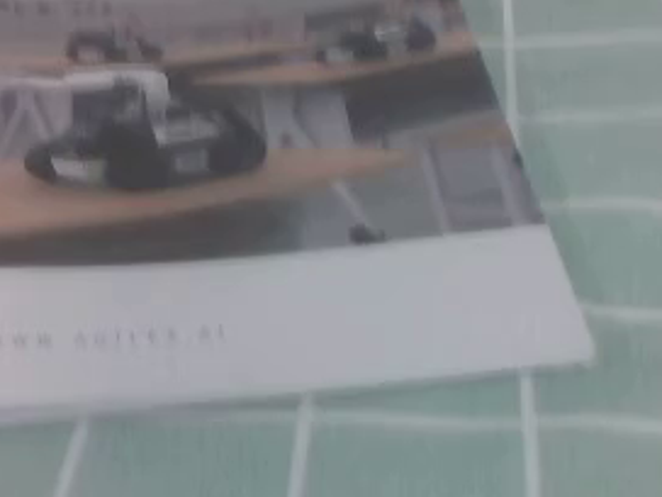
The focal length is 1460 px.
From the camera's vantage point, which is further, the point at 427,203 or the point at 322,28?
the point at 322,28

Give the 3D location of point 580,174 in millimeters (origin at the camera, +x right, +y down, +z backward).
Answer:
(66, -19, -392)

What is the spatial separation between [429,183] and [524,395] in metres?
0.079

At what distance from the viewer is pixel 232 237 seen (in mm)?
366

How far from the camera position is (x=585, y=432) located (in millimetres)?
316

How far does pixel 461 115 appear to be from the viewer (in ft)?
1.340

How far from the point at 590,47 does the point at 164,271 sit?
0.161 m

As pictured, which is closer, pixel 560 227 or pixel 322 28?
pixel 560 227

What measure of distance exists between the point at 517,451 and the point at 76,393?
9.7 cm

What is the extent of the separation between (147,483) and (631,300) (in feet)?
0.409

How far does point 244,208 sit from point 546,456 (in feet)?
0.356

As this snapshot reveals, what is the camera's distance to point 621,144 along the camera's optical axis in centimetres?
40.2

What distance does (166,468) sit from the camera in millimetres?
307

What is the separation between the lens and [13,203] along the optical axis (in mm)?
375

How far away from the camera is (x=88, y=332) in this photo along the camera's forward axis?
0.337m

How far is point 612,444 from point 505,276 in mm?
57

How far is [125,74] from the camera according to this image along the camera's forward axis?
42.4 cm

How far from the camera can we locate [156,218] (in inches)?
14.64

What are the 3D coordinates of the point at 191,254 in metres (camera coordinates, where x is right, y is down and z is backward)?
(-0.034, 0.001, -0.360)

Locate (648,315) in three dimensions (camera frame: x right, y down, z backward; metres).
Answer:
(0.074, 0.016, -0.346)
